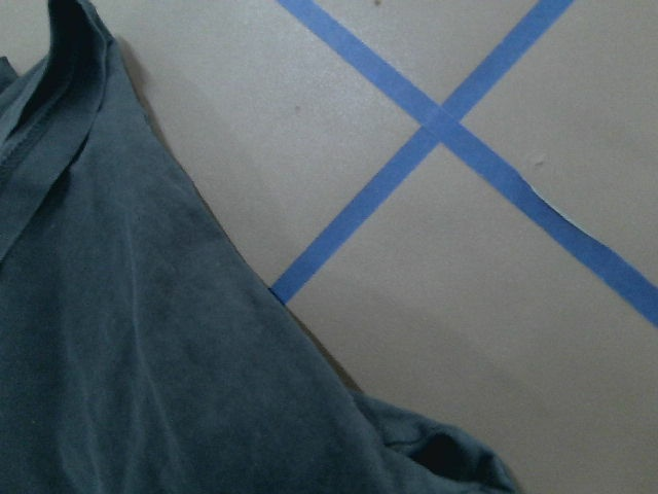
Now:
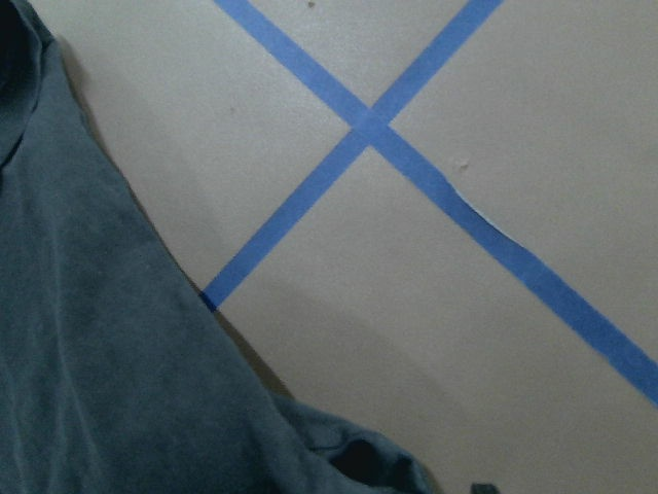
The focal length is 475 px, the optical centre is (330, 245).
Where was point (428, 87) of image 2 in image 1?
[500, 85]
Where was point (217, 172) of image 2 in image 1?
[283, 170]
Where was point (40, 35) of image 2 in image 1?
[104, 36]
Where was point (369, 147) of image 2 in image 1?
[440, 145]
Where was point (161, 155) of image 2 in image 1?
[226, 153]
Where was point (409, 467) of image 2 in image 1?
[491, 462]
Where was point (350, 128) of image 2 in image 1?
[419, 125]
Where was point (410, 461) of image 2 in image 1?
[491, 456]
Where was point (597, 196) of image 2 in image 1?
out of view
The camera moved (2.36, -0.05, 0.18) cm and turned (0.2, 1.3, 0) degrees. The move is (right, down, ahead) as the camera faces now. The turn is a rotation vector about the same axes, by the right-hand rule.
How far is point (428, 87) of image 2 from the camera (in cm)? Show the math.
Same point in image 1: (500, 85)
Lens distortion: small
Without the rotation = (500, 85) rotated by (-0.2, -1.3, 0) degrees = (488, 88)
Shift in x = 488 − 428 = 60 px
Pixels from centre = 488 − 330 = 158 px
Depth = (focal length × move right − pixels from centre × move ahead) ÷ shift = (475 × 2.36 − 158 × 0.18) ÷ 60 = (1121 − 28.44) ÷ 60 = 1092.56 ÷ 60 = 18.2 cm
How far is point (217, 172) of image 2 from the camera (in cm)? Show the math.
Same point in image 1: (283, 170)
Lens distortion: small
Without the rotation = (283, 170) rotated by (-0.2, -1.3, 0) degrees = (272, 172)
Shift in x = 272 − 217 = 55 px
Pixels from centre = 272 − 330 = -58 px
Depth = (focal length × move right − pixels from centre × move ahead) ÷ shift = (475 × 2.36 − (-58) × 0.18) ÷ 55 = (1121 − (-10.44)) ÷ 55 = 1131.44 ÷ 55 = 20.6 cm
